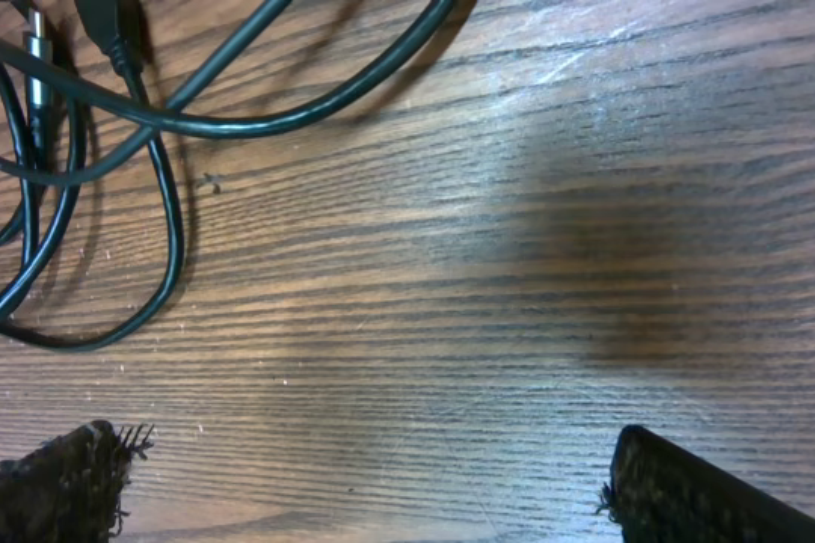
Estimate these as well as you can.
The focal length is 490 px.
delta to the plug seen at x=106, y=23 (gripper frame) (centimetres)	8 left, then 8 up, then 9 forward
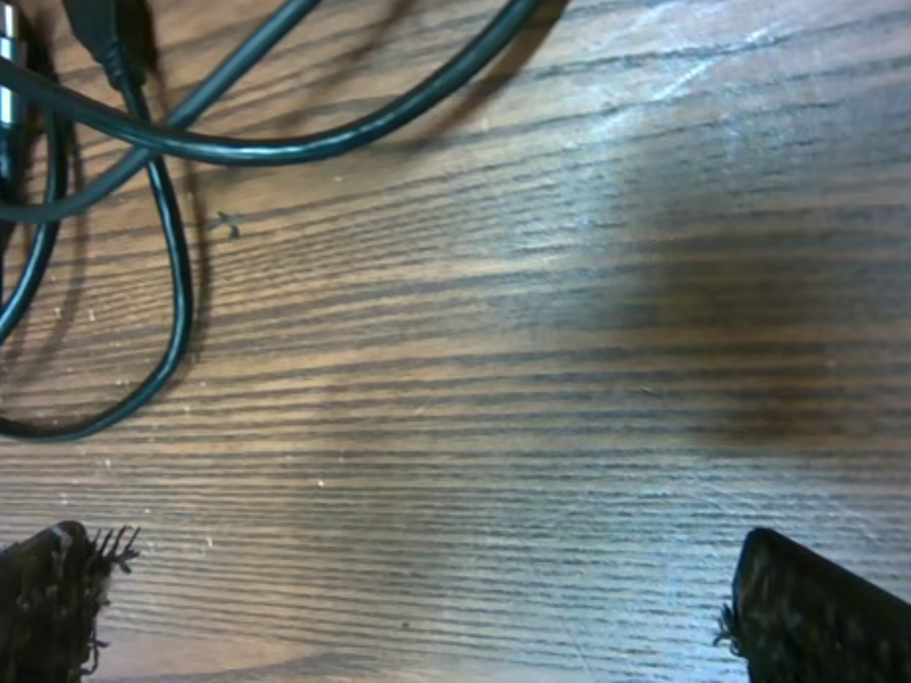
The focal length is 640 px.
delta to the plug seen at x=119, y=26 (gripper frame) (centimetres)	7 left, then 7 up, then 9 forward
